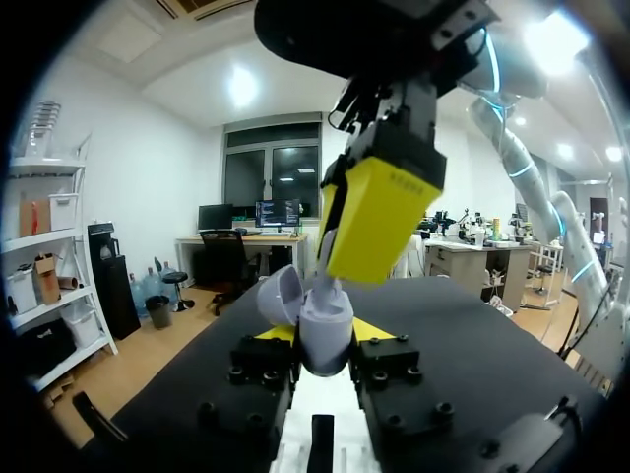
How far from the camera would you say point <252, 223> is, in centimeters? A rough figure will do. 276 centimeters, roughly.
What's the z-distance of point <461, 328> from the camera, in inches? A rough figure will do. Looks like 13 inches.
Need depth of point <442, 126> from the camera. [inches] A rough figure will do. Looks like 91 inches.
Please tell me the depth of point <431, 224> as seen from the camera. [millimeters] Close to 1686 millimeters.
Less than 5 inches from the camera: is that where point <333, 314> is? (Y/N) Y
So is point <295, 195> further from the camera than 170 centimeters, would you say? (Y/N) Y
